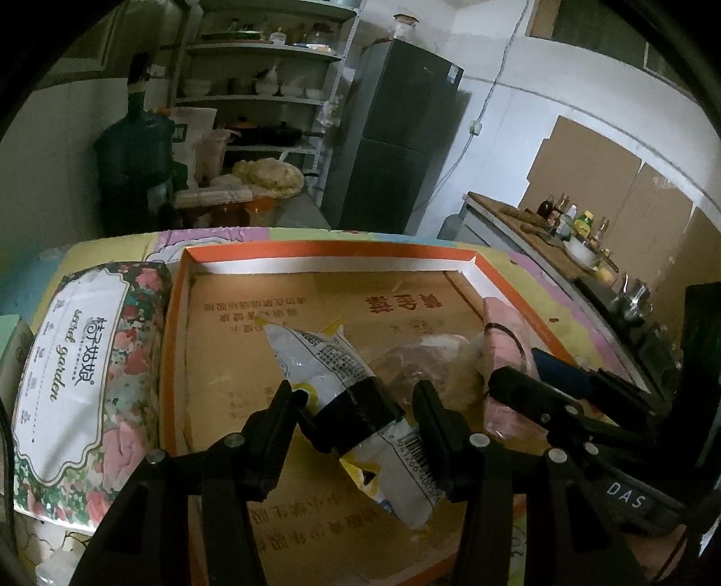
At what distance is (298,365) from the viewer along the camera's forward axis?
0.108 m

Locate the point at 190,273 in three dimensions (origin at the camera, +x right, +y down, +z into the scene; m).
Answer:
(-0.128, -0.032, 0.182)

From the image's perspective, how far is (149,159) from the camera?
1.689 ft

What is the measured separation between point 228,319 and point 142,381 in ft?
0.308

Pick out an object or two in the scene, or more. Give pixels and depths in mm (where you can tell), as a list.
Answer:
- crumpled clear plastic bag (428, 361)
- shallow cardboard tray (316, 246): 219 mm
- white snack packet (347, 397): 99 mm
- pale green box (11, 356)
- floral tissue pack (77, 374)

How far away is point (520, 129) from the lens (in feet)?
3.840

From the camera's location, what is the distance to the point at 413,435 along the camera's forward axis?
9.3cm

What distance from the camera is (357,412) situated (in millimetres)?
96

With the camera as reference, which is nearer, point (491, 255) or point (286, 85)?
point (491, 255)

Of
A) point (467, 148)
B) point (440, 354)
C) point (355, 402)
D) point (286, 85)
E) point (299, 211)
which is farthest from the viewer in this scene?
point (467, 148)

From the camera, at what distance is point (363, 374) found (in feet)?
0.357

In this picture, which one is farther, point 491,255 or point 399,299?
point 491,255

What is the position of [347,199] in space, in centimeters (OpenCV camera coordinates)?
(-6.9, -78.6, 177.9)

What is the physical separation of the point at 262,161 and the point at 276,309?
3.449 feet

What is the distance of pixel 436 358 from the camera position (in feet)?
0.470

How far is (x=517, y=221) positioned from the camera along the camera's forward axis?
94.2 centimetres

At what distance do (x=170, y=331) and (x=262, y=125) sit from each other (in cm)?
190.5
